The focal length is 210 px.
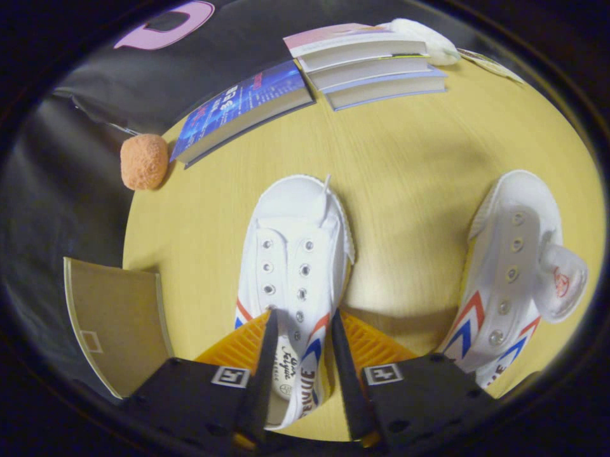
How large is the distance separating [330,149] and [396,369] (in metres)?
0.225

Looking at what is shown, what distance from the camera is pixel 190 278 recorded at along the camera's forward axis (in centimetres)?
25.7

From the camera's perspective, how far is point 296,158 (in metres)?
0.228

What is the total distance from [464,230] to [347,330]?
13.5 centimetres

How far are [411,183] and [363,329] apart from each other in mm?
148

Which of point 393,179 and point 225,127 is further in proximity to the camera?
point 225,127

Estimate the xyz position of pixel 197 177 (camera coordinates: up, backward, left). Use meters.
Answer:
(0.099, -0.304, 0.179)

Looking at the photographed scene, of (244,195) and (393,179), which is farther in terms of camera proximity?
(244,195)

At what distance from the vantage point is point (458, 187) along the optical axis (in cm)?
15.0

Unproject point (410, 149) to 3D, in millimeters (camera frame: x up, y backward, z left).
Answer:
(93, -176, -106)

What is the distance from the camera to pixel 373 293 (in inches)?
6.32

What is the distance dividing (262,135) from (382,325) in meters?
0.296

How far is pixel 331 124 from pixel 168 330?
43.6 cm

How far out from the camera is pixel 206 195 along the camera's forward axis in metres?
0.281

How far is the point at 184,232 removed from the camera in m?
0.286

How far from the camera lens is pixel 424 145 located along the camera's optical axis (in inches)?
6.74

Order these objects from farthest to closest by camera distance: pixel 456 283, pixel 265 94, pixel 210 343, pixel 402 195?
pixel 265 94, pixel 210 343, pixel 402 195, pixel 456 283

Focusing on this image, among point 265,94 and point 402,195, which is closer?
point 402,195

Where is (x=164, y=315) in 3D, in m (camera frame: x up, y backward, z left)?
(-0.168, -0.268, 0.243)

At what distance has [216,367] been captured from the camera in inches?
2.38

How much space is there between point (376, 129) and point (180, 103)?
0.686 m

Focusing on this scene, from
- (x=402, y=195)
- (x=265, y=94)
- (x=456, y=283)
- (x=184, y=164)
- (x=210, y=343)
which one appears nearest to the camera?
(x=456, y=283)

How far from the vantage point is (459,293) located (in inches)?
5.07
